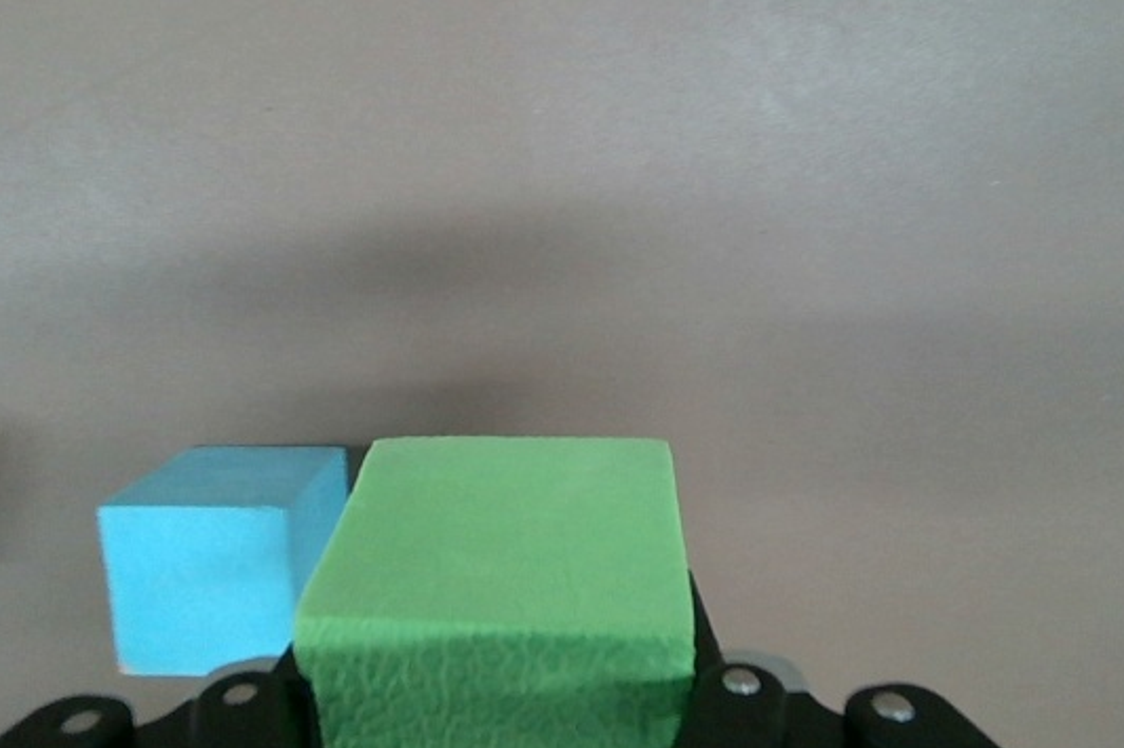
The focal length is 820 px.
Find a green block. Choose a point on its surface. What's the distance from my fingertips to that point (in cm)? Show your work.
Where the fingertips would meet: at (516, 601), depth ≈ 16.4 cm
Green block: at (492, 628), depth ≈ 11.2 cm
Forward = object depth - fingertip depth = 11.2 - 16.4 = -5.2 cm
Right of the fingertips ≈ 0.0 cm
Down from the fingertips ≈ -1.5 cm
Distance = √(forward² + right² + down²) = √((-5.2)² + 0.0² + (-1.5)²) = 5.4 cm
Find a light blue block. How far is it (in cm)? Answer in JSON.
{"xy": [211, 544], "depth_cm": 25.5}
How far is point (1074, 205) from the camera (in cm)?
27.8
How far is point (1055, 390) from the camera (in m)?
0.29
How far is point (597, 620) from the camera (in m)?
0.11
